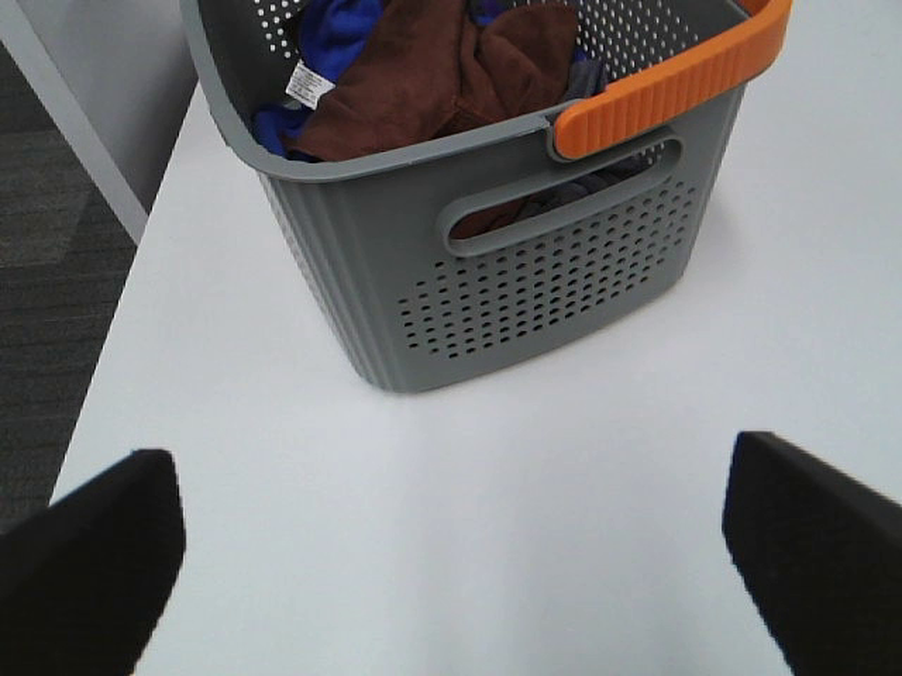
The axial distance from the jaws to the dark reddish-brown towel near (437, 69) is 0.407 m.
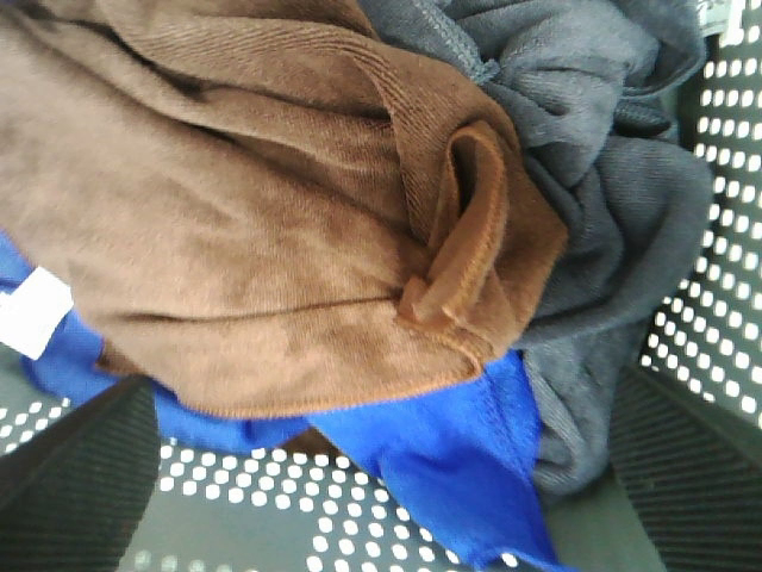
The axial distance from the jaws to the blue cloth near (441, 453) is 0.099 m.
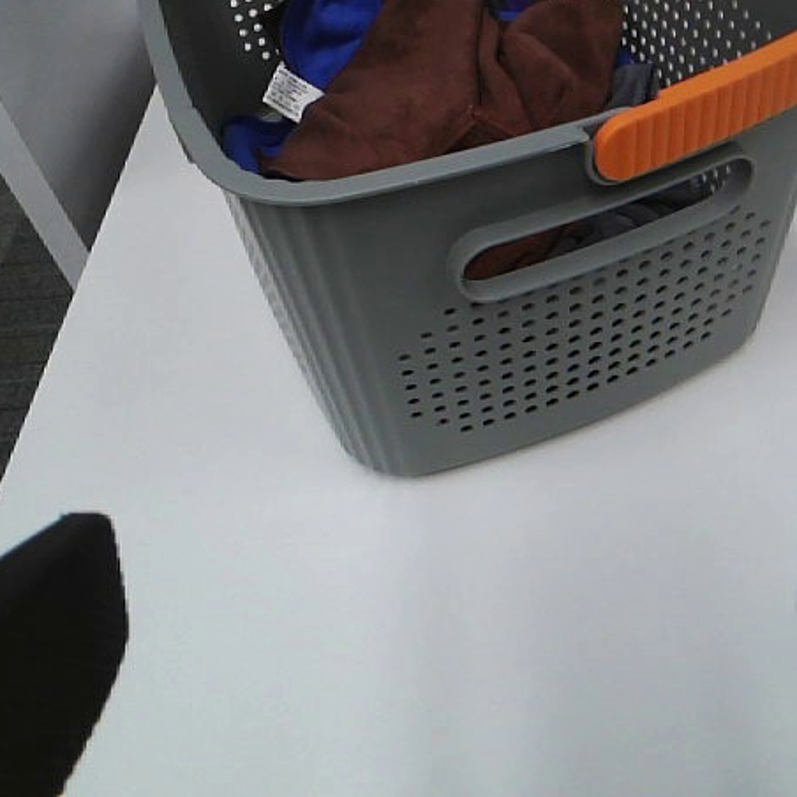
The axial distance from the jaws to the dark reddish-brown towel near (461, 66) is 0.408 m.
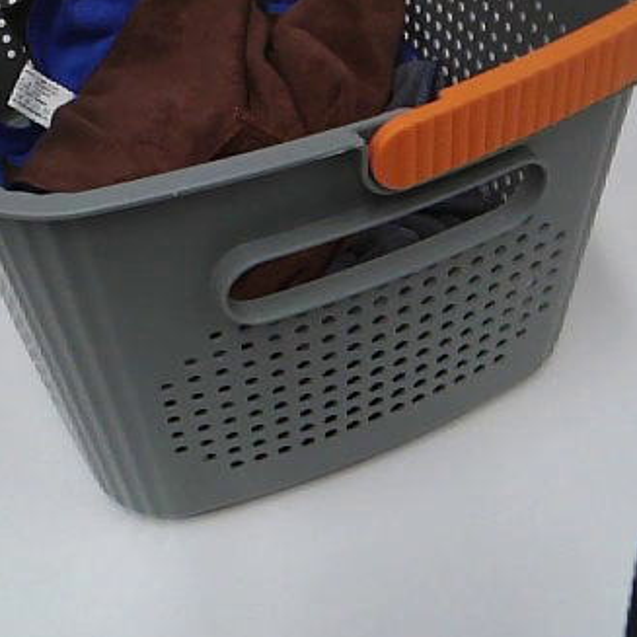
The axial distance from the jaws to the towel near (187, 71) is 0.420 m.
